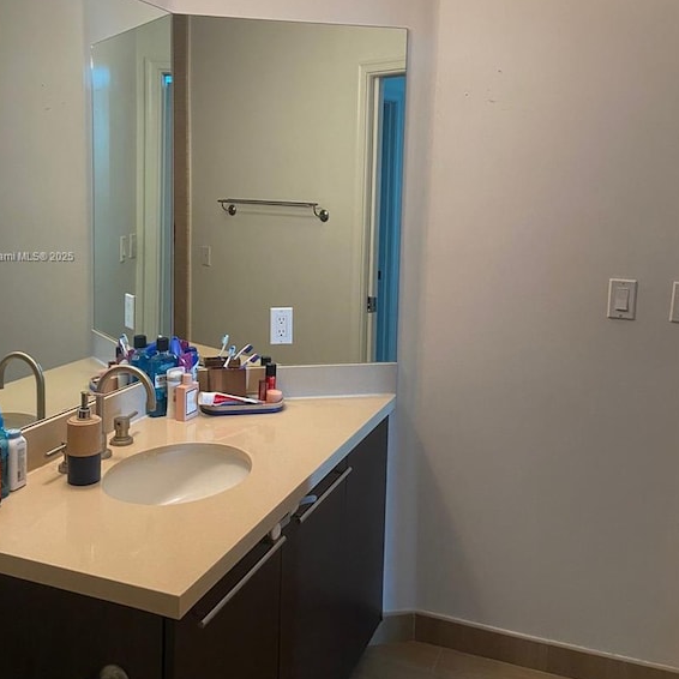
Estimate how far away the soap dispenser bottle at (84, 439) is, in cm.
150.1
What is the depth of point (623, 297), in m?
2.059
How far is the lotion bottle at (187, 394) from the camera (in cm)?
194.2
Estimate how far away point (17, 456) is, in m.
1.458
